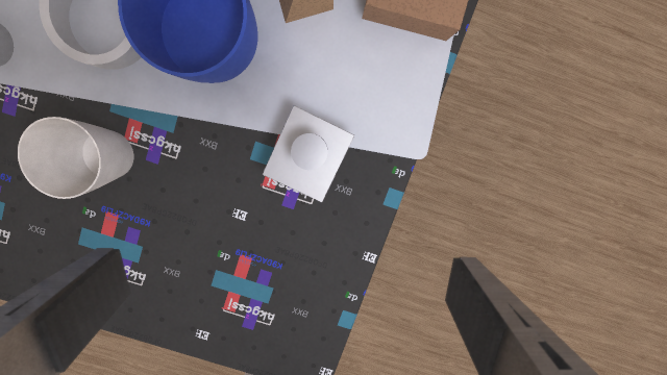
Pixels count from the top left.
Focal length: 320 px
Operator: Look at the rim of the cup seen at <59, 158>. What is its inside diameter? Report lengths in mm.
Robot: 69
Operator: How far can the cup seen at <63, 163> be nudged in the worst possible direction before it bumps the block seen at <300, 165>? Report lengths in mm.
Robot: 139
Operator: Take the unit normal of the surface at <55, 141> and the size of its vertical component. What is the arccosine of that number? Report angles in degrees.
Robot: 81
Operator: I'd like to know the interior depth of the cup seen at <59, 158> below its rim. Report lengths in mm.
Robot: 61
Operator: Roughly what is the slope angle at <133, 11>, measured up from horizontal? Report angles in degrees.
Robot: 89
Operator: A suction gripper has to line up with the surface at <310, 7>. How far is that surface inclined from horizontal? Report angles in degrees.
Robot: 90
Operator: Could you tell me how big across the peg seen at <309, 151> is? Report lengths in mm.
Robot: 32
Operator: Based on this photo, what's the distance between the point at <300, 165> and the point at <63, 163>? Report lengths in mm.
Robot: 245
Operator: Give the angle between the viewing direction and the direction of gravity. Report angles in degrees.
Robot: 9
